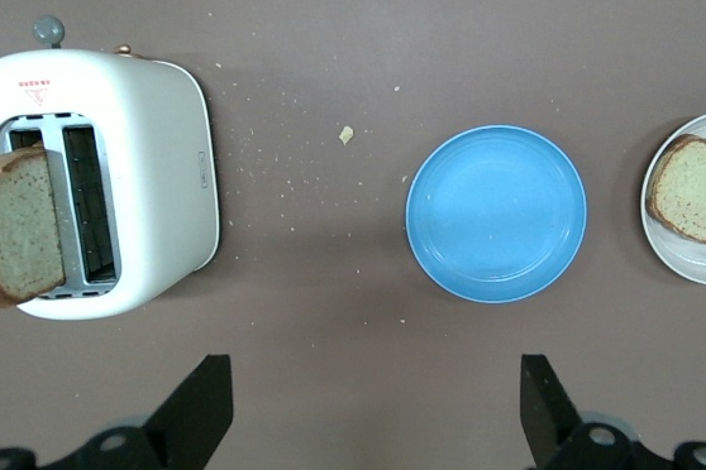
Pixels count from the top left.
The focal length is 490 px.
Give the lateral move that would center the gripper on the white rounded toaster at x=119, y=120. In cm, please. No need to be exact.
22 cm left.
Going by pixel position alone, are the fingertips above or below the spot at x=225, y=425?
Above.
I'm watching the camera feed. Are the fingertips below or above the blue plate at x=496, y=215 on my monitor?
Below.
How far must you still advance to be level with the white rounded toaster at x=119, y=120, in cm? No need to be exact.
About 23 cm.
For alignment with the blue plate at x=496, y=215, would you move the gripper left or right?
Right.
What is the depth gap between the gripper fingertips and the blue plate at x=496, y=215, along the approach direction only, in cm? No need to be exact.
About 39 cm.
